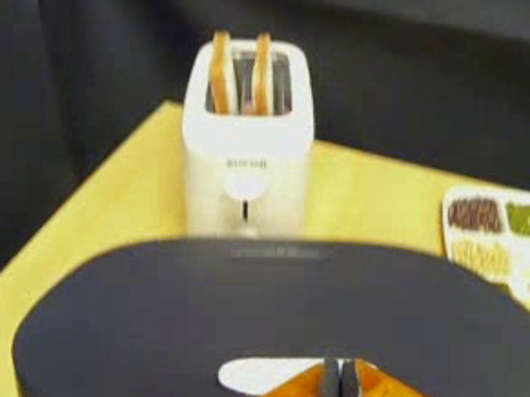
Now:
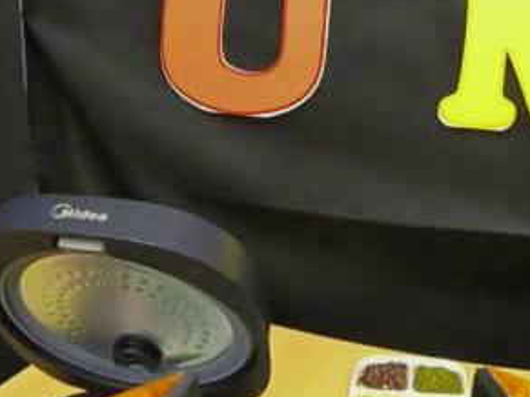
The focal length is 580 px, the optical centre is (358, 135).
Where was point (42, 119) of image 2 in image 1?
out of view
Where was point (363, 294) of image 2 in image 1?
[429, 114]
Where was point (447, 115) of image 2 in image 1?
out of view
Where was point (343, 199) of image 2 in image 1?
[422, 5]
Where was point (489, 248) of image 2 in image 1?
out of view
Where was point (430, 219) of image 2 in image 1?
[520, 35]
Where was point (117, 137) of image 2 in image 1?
out of view
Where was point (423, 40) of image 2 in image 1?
out of view
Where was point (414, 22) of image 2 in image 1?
out of view
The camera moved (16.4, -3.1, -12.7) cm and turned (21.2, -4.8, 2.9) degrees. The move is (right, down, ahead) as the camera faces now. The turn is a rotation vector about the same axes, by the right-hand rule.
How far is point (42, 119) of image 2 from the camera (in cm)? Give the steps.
Match in image 1: out of view, so can't triangulate
Estimated depth ≈ 93.5 cm
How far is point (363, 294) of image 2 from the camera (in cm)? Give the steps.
Match in image 1: (429, 114)
Lens distortion: too large to triangulate
Estimated depth ≈ 88.4 cm
